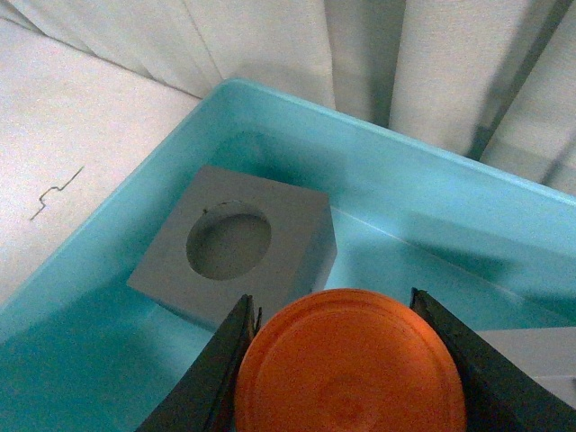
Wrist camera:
Input: farther from camera: the round-hole cube at x=236, y=247 or the orange cylinder at x=351, y=364?
Output: The round-hole cube
Input: Of point x=159, y=407 and point x=460, y=188, which sits deeper in the scene?
Output: Point x=460, y=188
Input: Now determine: point x=304, y=217 or point x=429, y=310, which is farther from the camera?
Output: Point x=304, y=217
Input: Could you tell me how far apart the round-hole cube at x=236, y=247 and point x=304, y=217 really are?
Output: Approximately 4.5 cm
Input: How far from the camera would you say point x=129, y=128 is?
Output: Approximately 40.7 cm
Input: Give the depth of point x=185, y=134 relative to the camera.
Output: Approximately 24.5 cm
Input: Along the viewing direction, how far away is point x=530, y=324?
Output: Approximately 23.2 cm
Input: How far is point x=429, y=310 away from the orange cylinder at x=351, y=364?
Output: Approximately 2.5 cm
